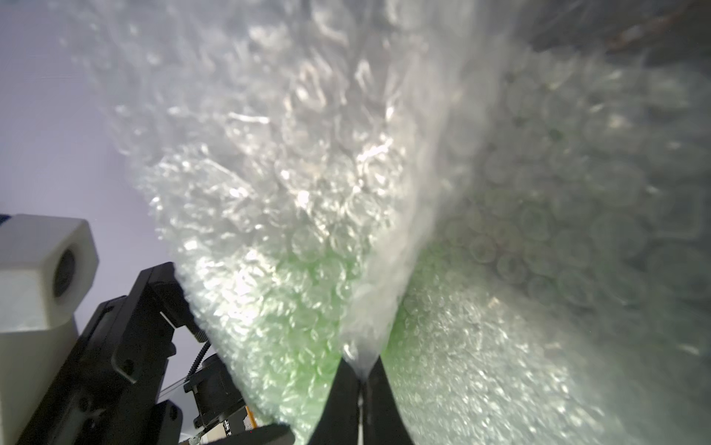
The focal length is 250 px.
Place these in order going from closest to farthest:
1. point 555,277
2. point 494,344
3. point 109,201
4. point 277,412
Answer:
point 555,277 < point 494,344 < point 277,412 < point 109,201

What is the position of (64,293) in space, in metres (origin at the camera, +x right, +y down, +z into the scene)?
(-0.107, 0.026, 0.091)

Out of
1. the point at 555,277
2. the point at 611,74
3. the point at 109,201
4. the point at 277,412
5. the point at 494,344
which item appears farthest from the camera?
the point at 109,201

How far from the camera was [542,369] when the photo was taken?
89 mm

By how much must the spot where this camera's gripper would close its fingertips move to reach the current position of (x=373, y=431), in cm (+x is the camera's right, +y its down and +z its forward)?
(0.3, -0.4, -3.7)

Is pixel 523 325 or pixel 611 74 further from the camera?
pixel 523 325

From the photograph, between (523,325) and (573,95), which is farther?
(523,325)

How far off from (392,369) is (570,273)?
10.2 centimetres

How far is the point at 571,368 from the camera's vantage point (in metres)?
0.082

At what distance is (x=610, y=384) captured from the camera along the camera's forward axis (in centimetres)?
7.5

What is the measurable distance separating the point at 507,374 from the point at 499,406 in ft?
0.060

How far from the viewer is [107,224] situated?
1.585ft

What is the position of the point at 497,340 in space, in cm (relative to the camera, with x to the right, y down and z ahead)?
(5.5, 4.5, 9.7)

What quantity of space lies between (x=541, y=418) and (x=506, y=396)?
0.012 m

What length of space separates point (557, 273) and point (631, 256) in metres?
0.017

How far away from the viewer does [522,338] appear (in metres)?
0.090

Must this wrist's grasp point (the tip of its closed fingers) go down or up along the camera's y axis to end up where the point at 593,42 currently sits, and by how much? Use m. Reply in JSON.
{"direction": "up", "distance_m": 0.088}

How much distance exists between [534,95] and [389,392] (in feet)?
0.274

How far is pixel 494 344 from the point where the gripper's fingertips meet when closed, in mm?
54

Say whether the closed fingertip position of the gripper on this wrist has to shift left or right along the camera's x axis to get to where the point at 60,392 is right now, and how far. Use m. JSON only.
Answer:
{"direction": "left", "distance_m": 0.130}

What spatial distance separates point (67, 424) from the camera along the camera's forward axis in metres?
0.103

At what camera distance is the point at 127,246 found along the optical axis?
512 millimetres

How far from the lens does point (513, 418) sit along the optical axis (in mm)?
102

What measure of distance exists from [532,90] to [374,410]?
87 millimetres

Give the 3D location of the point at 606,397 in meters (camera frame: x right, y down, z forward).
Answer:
(0.077, 0.052, 0.077)

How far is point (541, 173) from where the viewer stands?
0.069 metres

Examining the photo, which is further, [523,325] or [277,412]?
[277,412]
